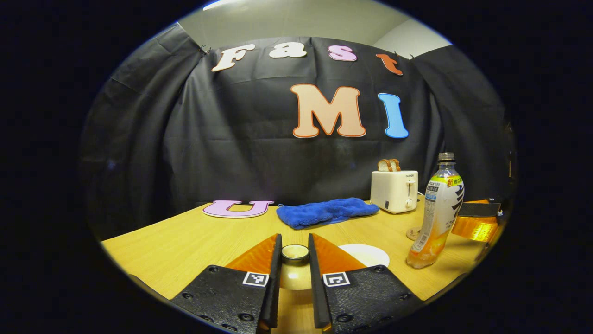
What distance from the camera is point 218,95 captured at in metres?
0.786

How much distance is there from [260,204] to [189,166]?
1.777ft

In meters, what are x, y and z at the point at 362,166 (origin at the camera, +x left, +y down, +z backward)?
(-0.382, -0.018, -0.819)

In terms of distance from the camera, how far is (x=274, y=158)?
2.640 feet

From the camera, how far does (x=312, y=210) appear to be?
476 millimetres

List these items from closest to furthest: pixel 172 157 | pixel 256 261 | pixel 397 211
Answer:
pixel 256 261 < pixel 397 211 < pixel 172 157

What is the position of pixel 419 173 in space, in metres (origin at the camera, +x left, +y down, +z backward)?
(-0.903, 0.032, -0.832)

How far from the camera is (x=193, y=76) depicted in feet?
2.477

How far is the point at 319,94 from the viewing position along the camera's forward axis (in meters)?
0.801

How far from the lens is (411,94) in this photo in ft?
2.781

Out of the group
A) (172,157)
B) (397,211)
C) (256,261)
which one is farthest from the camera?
(172,157)

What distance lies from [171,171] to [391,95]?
1681 mm

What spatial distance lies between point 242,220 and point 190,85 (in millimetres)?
1188

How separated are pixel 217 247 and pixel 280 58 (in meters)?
1.255

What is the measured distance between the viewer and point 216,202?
71.5 cm

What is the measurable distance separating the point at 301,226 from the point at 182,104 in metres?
1.164

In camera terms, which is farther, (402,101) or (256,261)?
(402,101)

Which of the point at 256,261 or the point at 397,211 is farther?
the point at 397,211

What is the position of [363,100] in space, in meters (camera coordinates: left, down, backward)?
(-0.437, -0.518, -0.824)

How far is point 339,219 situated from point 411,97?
4.187ft

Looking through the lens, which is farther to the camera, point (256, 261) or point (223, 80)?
point (223, 80)

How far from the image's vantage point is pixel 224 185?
0.789 m

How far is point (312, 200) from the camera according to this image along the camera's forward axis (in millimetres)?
813
